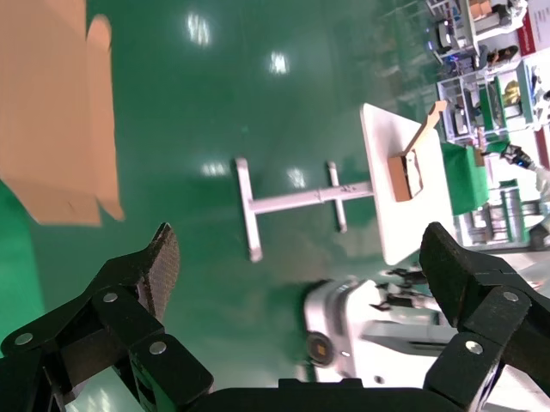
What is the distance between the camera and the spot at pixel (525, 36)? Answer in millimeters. Around 4369 mm
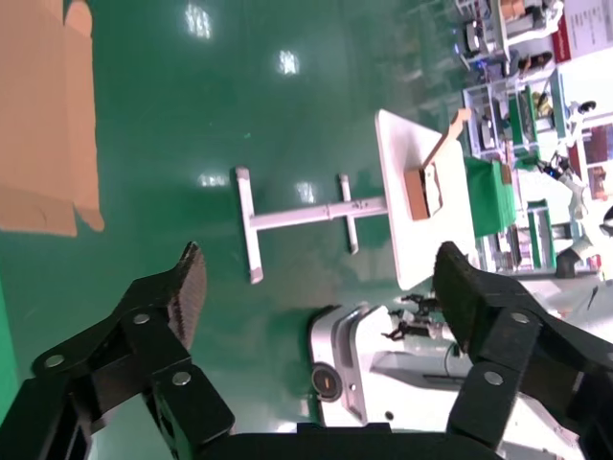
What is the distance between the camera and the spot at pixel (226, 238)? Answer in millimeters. Around 1284 mm
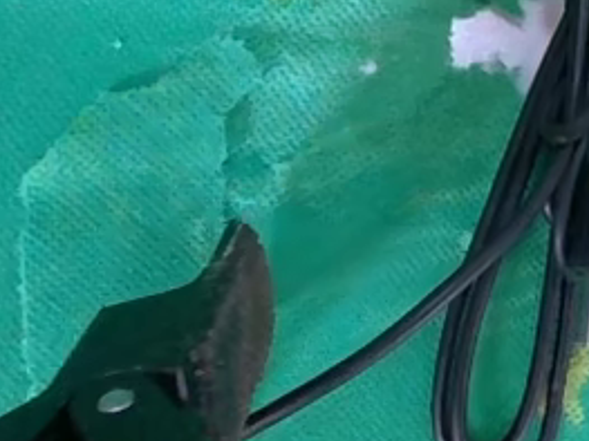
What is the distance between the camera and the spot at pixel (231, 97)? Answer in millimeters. Around 187 mm
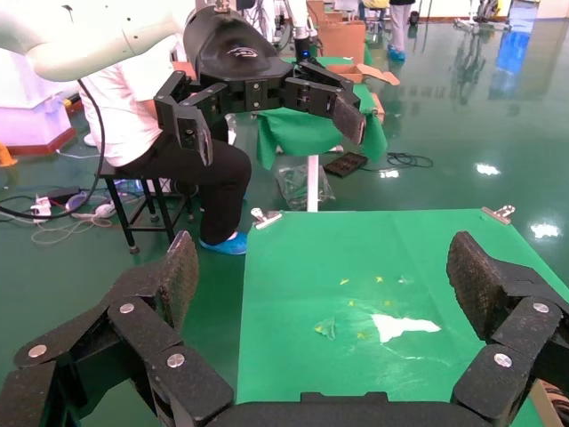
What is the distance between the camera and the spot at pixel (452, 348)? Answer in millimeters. Around 609 mm
